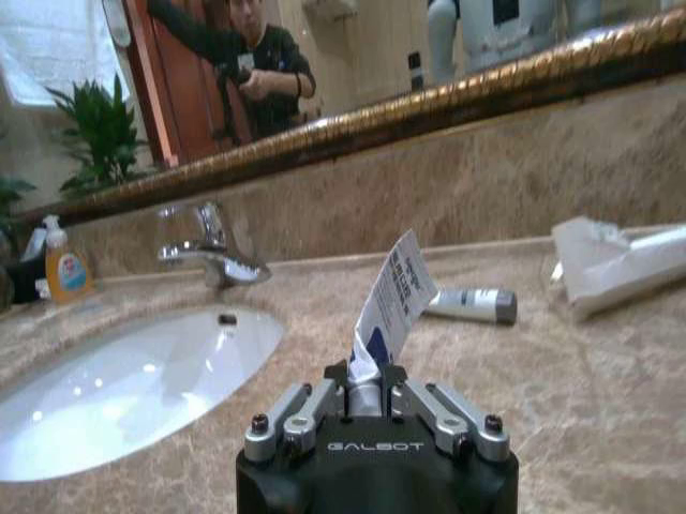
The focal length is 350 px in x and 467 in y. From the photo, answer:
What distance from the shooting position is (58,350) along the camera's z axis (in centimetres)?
58.3

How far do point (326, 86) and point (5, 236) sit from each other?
1.927 metres

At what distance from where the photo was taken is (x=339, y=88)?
8.759ft

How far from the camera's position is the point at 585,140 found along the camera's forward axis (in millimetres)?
426

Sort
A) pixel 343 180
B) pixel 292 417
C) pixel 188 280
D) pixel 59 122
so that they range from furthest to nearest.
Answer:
1. pixel 59 122
2. pixel 188 280
3. pixel 343 180
4. pixel 292 417

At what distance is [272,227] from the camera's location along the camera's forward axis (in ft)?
2.193

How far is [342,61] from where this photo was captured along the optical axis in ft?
8.970

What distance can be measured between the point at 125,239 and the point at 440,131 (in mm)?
796

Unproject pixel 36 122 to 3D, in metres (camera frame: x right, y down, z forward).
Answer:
(-1.109, -0.385, 1.242)

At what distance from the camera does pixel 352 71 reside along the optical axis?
2853 millimetres

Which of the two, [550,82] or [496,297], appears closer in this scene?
[496,297]

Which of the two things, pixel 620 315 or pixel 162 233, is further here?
pixel 162 233

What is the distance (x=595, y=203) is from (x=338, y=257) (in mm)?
379

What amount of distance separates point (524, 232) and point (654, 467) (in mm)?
333

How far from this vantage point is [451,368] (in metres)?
0.284

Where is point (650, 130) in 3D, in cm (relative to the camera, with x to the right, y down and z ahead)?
(35.0, -11.7, 39.8)

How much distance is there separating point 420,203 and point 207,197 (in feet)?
1.480

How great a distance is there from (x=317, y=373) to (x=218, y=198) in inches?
19.30

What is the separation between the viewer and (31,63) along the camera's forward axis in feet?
3.948

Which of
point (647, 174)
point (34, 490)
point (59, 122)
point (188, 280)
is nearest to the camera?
point (34, 490)

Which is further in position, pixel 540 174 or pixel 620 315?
pixel 540 174

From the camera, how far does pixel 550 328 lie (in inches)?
11.76

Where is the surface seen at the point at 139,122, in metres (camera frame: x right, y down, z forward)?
(-0.932, -0.484, 1.565)
